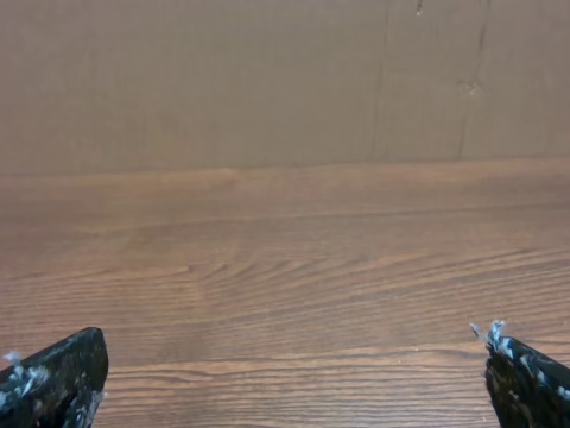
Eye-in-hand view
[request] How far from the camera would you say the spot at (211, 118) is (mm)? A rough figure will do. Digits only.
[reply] 589
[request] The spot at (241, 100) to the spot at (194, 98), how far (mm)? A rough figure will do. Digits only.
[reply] 69
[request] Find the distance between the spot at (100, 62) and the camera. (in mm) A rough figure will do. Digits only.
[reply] 550
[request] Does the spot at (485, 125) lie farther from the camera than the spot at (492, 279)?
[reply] yes
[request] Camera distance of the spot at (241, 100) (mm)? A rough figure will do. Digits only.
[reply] 578
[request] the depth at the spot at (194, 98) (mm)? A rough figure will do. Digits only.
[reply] 575
